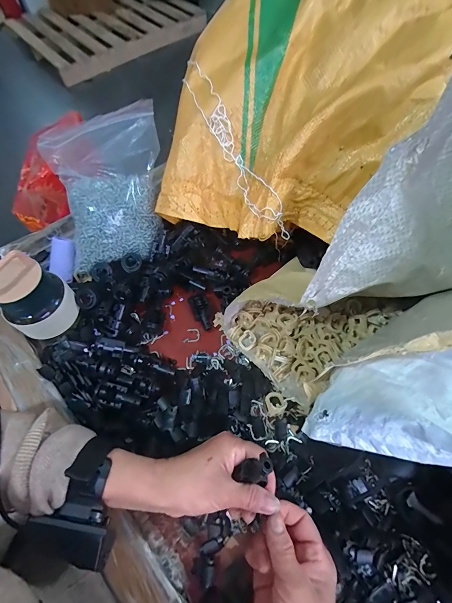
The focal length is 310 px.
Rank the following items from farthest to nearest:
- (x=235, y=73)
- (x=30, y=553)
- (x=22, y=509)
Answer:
(x=235, y=73)
(x=30, y=553)
(x=22, y=509)

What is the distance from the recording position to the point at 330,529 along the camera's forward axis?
0.293 meters

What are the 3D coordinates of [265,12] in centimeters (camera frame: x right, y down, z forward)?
(4.8, -34.6, 36.7)

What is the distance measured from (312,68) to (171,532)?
1.762ft

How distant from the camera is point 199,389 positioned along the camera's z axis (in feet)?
1.211

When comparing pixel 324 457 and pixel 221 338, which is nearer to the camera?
pixel 324 457

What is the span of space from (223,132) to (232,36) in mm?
116

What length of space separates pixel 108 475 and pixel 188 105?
41.6cm

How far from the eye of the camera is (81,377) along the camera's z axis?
14.59 inches

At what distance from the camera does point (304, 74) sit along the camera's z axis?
0.364 m

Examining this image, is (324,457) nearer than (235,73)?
Yes

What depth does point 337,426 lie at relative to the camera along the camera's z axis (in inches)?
11.63

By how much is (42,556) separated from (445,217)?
494 millimetres

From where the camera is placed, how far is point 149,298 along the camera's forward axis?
0.434m

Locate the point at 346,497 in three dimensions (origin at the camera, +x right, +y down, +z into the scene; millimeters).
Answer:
(120, 196, 305)

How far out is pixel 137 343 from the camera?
403mm

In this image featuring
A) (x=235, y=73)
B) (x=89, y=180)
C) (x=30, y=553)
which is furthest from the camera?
(x=89, y=180)

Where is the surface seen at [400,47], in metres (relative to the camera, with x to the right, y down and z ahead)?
(0.177, -0.258, 0.310)

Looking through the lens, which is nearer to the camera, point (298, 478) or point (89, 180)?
point (298, 478)

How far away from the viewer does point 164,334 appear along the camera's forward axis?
0.422 metres

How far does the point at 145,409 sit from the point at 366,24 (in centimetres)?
48.7

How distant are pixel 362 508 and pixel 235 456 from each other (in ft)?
0.466

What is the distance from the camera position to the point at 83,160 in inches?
16.22
